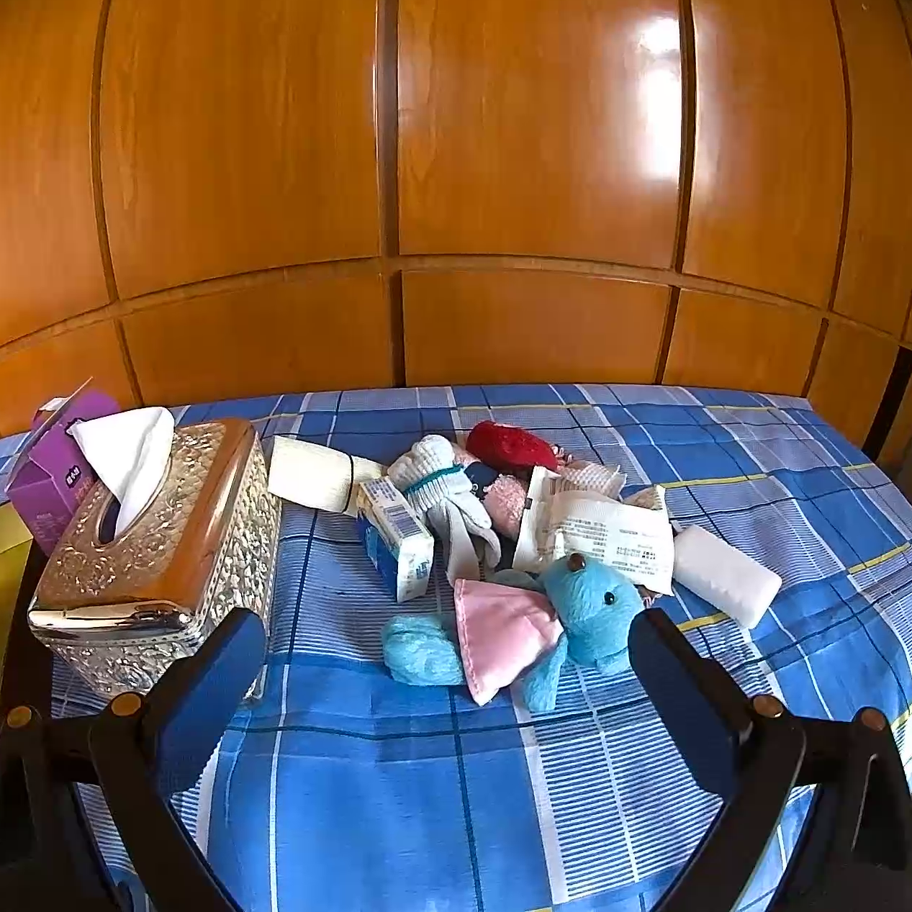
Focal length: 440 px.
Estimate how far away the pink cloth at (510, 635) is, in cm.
24.1
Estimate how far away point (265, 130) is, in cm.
35.1
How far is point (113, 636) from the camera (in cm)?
14.8
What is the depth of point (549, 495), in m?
0.320
